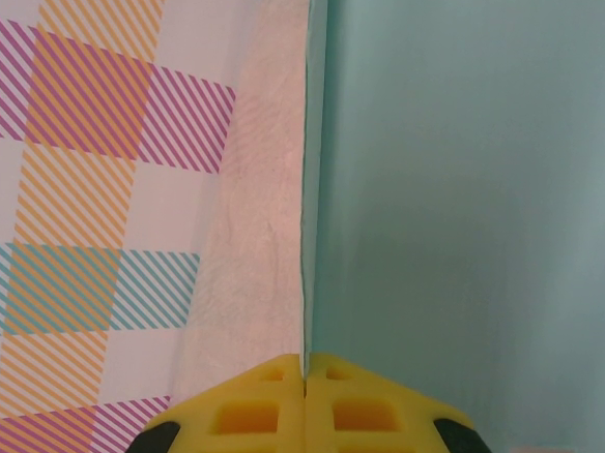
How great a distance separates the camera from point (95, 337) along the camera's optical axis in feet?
1.324

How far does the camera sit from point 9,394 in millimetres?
377

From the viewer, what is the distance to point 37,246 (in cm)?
35.3

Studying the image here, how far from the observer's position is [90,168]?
14.00 inches

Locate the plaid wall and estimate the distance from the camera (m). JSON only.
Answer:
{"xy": [89, 181], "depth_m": 0.358}

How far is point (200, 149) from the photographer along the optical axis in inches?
15.80

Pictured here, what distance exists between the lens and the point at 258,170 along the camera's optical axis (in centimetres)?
34.1

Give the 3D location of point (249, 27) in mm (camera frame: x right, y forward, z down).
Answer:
(-50, 381, -188)

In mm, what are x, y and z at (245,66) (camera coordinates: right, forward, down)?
(-54, 380, -150)

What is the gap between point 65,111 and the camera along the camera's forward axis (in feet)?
1.093

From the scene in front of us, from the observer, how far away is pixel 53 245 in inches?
14.13

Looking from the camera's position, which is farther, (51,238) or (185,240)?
(185,240)

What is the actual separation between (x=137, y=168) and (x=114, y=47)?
10.4cm

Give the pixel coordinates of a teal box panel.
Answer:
(473, 181)

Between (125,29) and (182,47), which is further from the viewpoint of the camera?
(182,47)

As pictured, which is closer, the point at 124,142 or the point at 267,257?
the point at 267,257

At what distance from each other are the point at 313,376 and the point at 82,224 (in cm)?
35.3

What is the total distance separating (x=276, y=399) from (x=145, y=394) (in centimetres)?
44.5

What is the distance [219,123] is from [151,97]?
6.7 centimetres
